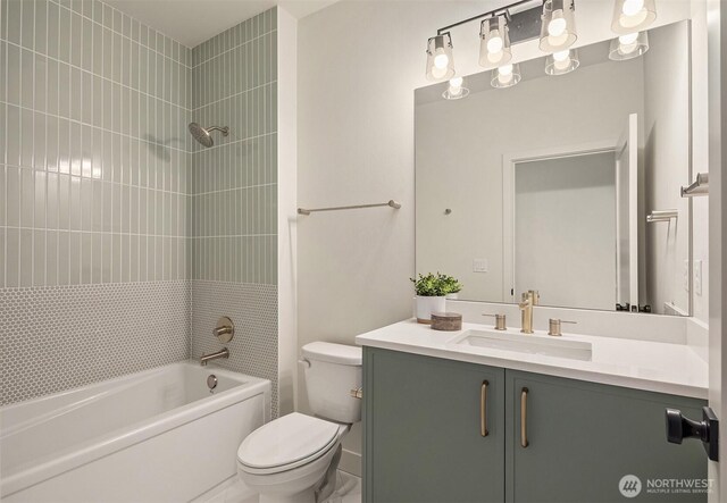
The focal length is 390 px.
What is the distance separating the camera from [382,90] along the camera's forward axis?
2.01 metres

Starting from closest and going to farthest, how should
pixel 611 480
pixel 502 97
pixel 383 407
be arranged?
pixel 611 480 → pixel 383 407 → pixel 502 97

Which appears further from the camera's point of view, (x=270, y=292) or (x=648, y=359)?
(x=270, y=292)

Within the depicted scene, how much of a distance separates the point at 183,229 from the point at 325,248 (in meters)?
1.10

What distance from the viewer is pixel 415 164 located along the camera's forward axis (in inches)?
74.9

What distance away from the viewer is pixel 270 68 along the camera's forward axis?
2.25m

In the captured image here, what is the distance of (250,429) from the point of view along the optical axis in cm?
208

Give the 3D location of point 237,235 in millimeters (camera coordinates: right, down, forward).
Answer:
(-782, -99, 2398)

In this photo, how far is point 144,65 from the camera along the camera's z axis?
2.39 metres

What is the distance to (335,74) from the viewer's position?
2182 mm

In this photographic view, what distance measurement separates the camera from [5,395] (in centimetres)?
179

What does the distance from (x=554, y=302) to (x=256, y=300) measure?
1.60 meters

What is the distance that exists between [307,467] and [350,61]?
200 centimetres

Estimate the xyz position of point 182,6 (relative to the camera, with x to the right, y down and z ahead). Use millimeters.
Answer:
(-1037, -1404, 2203)

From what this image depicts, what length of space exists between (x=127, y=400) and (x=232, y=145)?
1613mm

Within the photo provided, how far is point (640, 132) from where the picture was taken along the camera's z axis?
4.65 feet

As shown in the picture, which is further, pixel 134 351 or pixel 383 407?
pixel 134 351

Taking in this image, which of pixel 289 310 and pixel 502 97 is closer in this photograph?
pixel 502 97

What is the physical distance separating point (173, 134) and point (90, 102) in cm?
51

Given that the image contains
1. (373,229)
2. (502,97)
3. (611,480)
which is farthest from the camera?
(373,229)

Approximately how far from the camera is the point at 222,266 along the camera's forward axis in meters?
2.48

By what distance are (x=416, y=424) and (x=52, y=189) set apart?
2090 mm

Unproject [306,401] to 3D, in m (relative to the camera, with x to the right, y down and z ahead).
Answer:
(-0.34, 0.89, 2.29)
